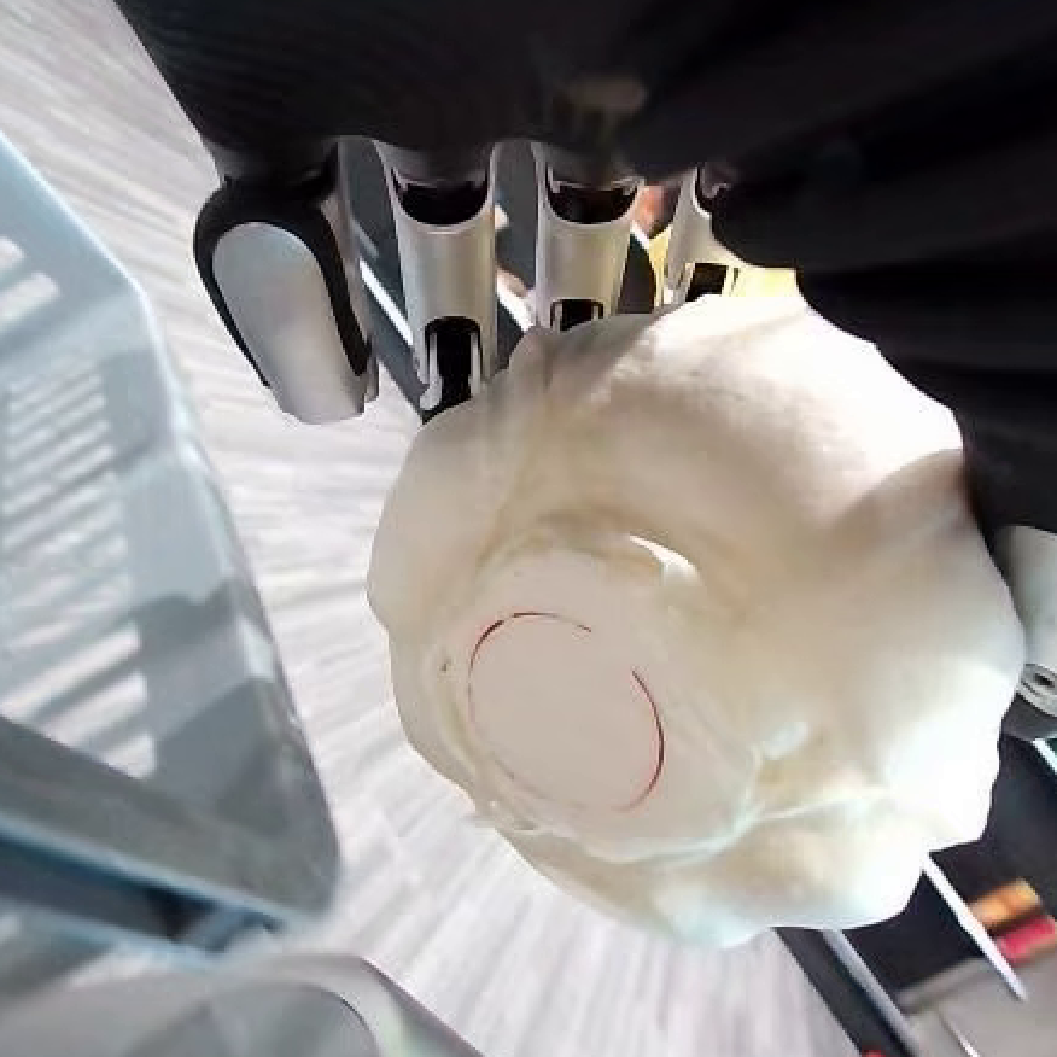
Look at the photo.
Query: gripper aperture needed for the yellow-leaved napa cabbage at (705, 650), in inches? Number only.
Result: 3.3
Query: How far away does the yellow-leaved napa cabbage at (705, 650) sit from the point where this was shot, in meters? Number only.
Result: 0.088
